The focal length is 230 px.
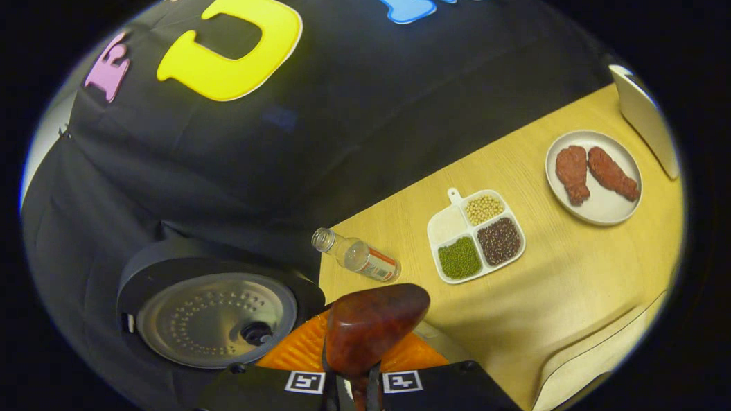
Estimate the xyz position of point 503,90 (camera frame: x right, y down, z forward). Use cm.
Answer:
(32.2, -30.6, 36.8)

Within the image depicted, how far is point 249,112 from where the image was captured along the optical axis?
0.406 meters

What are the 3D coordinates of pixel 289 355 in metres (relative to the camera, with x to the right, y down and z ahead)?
(-0.033, 0.075, 0.072)

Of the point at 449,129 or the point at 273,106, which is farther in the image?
the point at 449,129

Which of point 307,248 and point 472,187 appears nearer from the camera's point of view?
point 472,187

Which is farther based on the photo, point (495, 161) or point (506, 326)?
point (495, 161)

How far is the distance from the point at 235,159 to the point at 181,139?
179 millimetres

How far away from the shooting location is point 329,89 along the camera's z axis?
1.275ft

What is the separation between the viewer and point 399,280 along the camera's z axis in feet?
1.364

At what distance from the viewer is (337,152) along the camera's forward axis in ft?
1.649

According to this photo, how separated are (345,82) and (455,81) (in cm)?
23.0

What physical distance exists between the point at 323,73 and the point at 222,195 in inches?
16.39

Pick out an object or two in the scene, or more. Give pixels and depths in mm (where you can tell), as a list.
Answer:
- plate [599, 202]
- lid [215, 317]
- small bottle [356, 255]: 358 mm

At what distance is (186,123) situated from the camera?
381 millimetres

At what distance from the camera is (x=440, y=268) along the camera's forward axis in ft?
1.183

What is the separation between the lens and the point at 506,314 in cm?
24.3

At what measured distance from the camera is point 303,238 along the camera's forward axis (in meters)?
0.599

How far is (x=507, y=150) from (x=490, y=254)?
0.882ft
